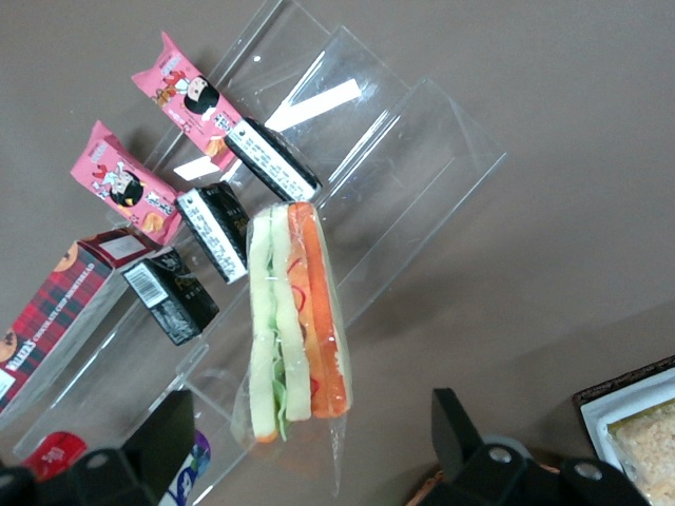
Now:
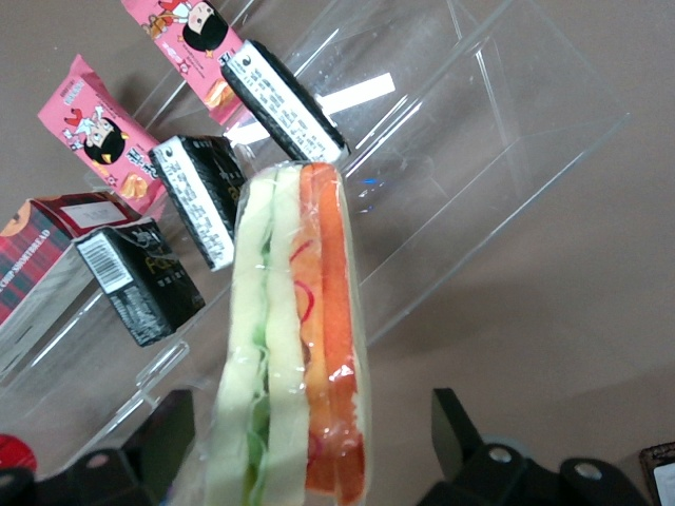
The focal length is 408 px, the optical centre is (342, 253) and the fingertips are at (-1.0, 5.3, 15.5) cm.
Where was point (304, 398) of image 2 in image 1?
[305, 357]
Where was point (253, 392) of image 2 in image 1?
[273, 357]
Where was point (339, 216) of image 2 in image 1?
[317, 239]
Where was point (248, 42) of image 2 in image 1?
[242, 120]
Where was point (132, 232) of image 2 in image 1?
[162, 260]
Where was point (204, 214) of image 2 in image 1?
[218, 243]
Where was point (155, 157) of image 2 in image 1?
[179, 205]
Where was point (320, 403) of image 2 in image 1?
[315, 359]
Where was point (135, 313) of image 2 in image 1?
[171, 320]
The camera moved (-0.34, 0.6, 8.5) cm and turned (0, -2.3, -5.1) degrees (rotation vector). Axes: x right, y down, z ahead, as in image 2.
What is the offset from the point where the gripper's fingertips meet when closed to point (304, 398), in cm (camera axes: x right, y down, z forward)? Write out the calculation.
In image 1: (305, 357)
Lens distortion: small
With the camera's turn undone = (305, 357) rotated by (0, 2.3, 5.1) degrees = (312, 354)
Disparity in y = 354 - 398 = -44 px
Pixels from centre = 354 - 253 = 101 px
Depth = (focal length × move down - pixels from centre × move ahead) / disparity = (408 × 0.6 - 101 × 8.5) / (-44) = (244.8 - 858.5) / (-44) = -613.7 / (-44) = 13.9 cm
Right of the camera = (x - centre x) × depth / focal length = (304 - 342) × 13.9 / 408 = -1.3 cm
Down from the camera = (y - centre y) × depth / focal length = (398 - 253) × 13.9 / 408 = 4.9 cm
Offset = (right, down, depth) - fingertips = (-1.3, 4.9, 13.9) - (-1.0, 5.3, 15.5) = (-0.3, -0.4, -1.6) cm
Between the fingers? yes
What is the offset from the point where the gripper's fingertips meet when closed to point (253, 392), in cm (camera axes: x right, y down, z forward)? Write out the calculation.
In image 1: (273, 357)
Lens distortion: small
With the camera's turn undone = (273, 357) rotated by (0, 2.3, 5.1) degrees = (281, 351)
Disparity in y = 351 - 392 = -41 px
Pixels from centre = 351 - 253 = 98 px
Depth = (focal length × move down - pixels from centre × move ahead) / disparity = (408 × 0.6 - 98 × 8.5) / (-41) = (244.8 - 833) / (-41) = -588.2 / (-41) = 14.3 cm
Right of the camera = (x - centre x) × depth / focal length = (253 - 342) × 14.3 / 408 = -3.1 cm
Down from the camera = (y - centre y) × depth / focal length = (392 - 253) × 14.3 / 408 = 4.9 cm
Offset = (right, down, depth) - fingertips = (-3.1, 4.9, 14.3) - (-1.0, 5.3, 15.5) = (-2.1, -0.4, -1.2) cm
Between the fingers? maybe
